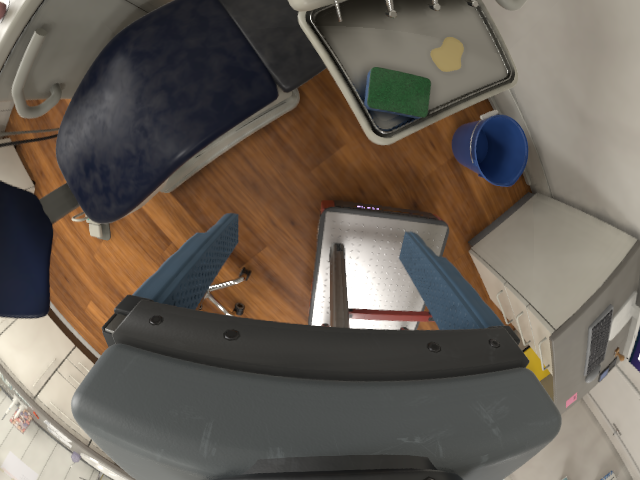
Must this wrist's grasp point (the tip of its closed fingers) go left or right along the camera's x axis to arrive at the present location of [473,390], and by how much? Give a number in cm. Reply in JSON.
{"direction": "right", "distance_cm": 3.8}

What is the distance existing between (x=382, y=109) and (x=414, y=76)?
7.5 cm

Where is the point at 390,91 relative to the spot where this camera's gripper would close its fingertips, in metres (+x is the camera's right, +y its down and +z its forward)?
(0.101, -0.213, 0.139)

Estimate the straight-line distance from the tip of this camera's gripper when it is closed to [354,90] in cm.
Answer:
27.9

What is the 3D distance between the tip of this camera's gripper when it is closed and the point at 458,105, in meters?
0.355

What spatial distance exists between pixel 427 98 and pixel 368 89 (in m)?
0.091

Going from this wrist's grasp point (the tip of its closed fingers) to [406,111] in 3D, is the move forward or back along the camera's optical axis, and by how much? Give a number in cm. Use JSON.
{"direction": "forward", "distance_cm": 15.0}

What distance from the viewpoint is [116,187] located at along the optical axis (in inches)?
24.45

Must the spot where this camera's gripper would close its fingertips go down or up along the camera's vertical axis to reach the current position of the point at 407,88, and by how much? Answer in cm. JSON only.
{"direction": "up", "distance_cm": 22.0}

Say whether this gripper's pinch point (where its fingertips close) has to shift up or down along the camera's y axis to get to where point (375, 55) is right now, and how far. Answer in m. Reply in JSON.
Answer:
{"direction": "up", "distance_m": 0.286}

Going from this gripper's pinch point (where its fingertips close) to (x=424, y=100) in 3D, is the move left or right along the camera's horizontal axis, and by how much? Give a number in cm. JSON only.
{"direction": "right", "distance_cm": 15.5}

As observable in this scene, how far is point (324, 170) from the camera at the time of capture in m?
1.131

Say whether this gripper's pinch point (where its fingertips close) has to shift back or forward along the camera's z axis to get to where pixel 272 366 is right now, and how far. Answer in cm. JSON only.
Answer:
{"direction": "back", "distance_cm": 14.7}

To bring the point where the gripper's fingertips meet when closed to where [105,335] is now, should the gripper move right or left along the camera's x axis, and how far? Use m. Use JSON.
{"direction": "left", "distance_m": 0.075}

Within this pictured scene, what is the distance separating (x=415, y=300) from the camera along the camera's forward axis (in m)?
1.161

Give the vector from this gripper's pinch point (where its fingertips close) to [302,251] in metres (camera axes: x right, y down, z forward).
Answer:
(-0.083, 0.056, 1.065)

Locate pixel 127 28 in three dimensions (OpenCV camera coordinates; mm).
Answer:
(-518, -569, 442)

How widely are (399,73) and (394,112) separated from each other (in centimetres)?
6.2

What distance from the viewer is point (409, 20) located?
32.5 cm

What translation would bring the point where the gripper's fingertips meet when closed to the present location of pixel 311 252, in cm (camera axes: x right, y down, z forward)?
(-4.1, 6.1, 106.7)
